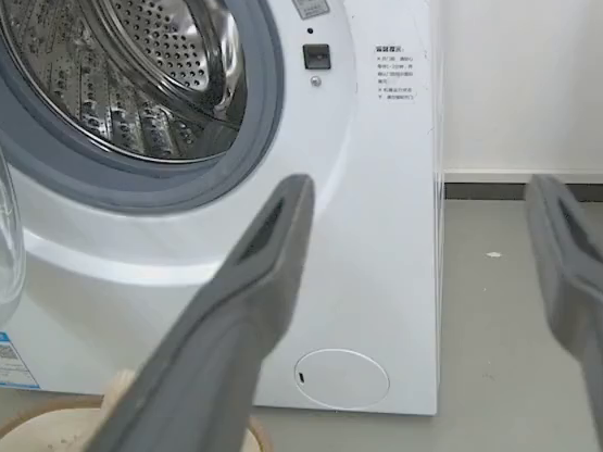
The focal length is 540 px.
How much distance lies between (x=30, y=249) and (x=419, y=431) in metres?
0.500

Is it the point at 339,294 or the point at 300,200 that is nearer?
the point at 300,200

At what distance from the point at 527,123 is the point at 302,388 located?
60.7 centimetres

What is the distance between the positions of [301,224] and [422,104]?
13.75 inches

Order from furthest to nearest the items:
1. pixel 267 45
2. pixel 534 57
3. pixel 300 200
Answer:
pixel 534 57 > pixel 267 45 > pixel 300 200

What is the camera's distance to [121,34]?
2.816 feet

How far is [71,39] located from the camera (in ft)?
2.647

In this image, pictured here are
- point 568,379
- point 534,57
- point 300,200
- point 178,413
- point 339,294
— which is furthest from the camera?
point 534,57

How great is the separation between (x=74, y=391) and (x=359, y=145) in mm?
559

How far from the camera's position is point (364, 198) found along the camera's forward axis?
1.631ft

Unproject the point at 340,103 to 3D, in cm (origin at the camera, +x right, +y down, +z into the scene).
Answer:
(3.3, -10.7, 46.3)

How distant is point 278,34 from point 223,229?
0.730 feet

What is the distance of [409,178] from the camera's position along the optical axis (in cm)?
47.1

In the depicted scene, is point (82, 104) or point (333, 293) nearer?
point (333, 293)

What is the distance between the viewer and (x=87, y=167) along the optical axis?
0.624 metres

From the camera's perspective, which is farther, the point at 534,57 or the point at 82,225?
the point at 534,57

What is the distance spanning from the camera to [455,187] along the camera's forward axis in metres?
1.042

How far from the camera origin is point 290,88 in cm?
47.2

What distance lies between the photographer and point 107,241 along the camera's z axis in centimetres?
63.8

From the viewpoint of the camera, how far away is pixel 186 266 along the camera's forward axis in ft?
2.057

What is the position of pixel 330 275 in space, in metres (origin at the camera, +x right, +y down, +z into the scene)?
(0.031, 0.050, 0.566)

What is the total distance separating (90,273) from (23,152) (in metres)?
0.146

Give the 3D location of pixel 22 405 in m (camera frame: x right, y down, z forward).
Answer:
(-0.373, 0.240, 0.841)
